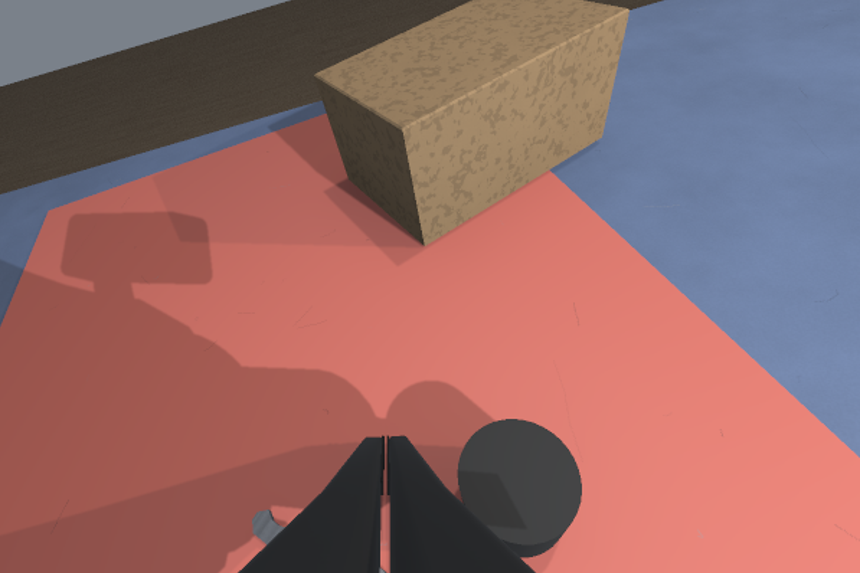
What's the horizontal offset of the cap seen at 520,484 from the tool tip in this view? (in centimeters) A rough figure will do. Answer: right: 3
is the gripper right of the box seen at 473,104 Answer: no
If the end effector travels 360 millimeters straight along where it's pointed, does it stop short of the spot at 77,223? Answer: no
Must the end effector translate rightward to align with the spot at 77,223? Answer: no
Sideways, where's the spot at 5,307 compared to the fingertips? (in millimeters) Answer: left: 225
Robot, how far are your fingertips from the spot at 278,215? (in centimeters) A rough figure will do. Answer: 16
